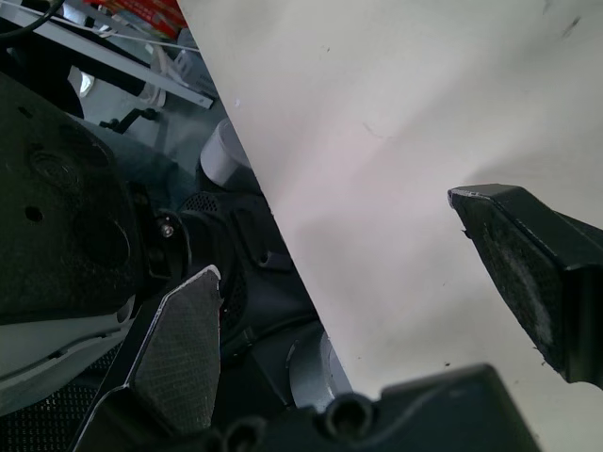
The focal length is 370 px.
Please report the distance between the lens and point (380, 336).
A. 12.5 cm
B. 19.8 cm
A
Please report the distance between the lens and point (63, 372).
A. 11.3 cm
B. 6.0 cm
A
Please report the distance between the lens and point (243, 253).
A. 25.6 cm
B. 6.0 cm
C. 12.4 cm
A
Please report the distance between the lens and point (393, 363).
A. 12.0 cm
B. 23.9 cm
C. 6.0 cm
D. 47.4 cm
A
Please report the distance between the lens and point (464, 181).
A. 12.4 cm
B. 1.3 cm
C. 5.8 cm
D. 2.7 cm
A
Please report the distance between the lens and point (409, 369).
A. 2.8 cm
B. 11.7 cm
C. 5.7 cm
B
